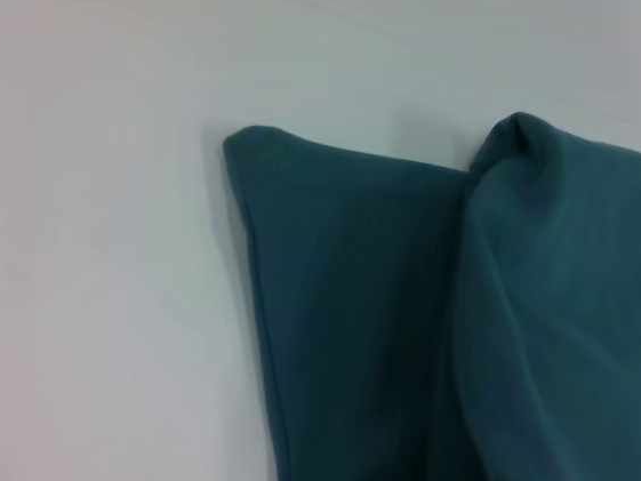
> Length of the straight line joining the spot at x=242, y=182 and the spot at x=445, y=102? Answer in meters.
0.147 m.
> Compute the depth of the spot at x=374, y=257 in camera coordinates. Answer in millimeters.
274 mm.
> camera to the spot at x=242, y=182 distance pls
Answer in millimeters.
260 mm.
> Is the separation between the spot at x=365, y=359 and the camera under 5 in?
No.
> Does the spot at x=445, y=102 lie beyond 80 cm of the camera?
No.
